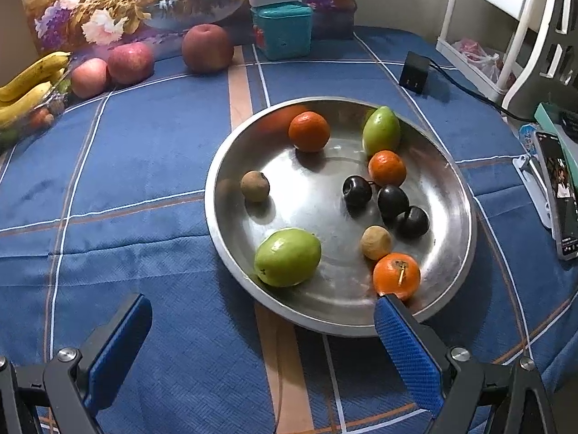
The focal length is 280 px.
> Comparing the big green fruit at <288, 257> with the black fruit at <392, 197>, which is smaller in real life?
[A] the black fruit
[B] the big green fruit
[A] the black fruit
> Taking the big green fruit at <288, 257> as reference, does the black fruit at <392, 197> lie to the right or left of it in the picture?
[A] right
[B] left
[A] right
> In the photo, compared with the black fruit at <392, 197>, is the round steel tray at <336, 302> down or up?
[A] down
[B] up
[A] down
> Camera directions only: what left/right, up/down and forward/back move takes the big green fruit at <288, 257> to the round steel tray at <336, 302>?
[A] 4 cm to the right, 4 cm down, 2 cm forward
[B] 4 cm to the left, 4 cm up, 2 cm forward
[C] 4 cm to the left, 4 cm down, 2 cm forward
[D] 4 cm to the right, 4 cm up, 2 cm forward
[A] 4 cm to the right, 4 cm down, 2 cm forward
